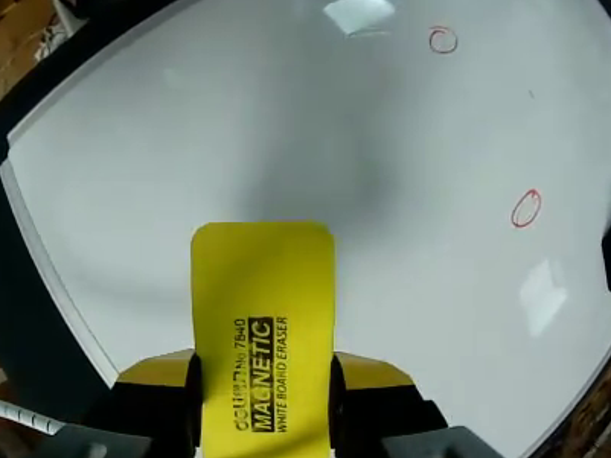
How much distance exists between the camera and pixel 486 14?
235 mm

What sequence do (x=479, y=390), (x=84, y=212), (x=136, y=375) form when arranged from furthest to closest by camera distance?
(x=479, y=390) > (x=84, y=212) > (x=136, y=375)

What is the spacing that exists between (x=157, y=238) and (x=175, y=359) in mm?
137

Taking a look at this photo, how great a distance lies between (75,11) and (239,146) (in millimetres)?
914

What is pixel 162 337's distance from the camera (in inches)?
7.94

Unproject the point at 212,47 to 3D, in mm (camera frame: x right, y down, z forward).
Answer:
(-67, -138, 209)

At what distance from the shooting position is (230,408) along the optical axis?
89 mm

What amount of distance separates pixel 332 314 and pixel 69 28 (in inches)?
41.30

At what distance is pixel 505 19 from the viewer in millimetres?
238

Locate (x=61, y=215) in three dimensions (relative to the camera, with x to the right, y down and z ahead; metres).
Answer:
(-0.185, -0.009, 0.195)

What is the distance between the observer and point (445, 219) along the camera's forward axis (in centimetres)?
22.3

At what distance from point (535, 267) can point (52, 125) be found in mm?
432

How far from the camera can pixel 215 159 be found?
0.208 m

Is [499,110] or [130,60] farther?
[499,110]

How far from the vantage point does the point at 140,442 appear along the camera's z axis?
4.9cm

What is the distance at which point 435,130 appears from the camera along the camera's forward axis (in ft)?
0.734

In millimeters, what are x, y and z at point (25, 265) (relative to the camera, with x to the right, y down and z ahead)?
(-231, 34, 191)

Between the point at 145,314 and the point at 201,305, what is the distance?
0.459 ft

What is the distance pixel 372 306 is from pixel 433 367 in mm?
77

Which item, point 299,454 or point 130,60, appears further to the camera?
point 130,60

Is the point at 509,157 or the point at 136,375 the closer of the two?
the point at 136,375

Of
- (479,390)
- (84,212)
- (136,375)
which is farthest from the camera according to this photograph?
(479,390)

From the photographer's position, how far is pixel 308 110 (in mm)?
214
